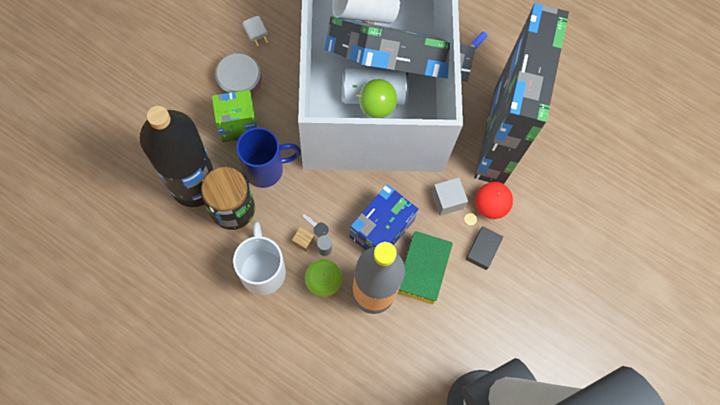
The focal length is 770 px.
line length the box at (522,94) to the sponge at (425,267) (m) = 0.4
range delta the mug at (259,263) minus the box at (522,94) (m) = 0.2
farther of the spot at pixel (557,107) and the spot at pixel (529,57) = spot at pixel (557,107)
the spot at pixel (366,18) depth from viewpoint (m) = 1.4
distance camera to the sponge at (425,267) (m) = 1.3
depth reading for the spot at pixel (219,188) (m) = 1.3
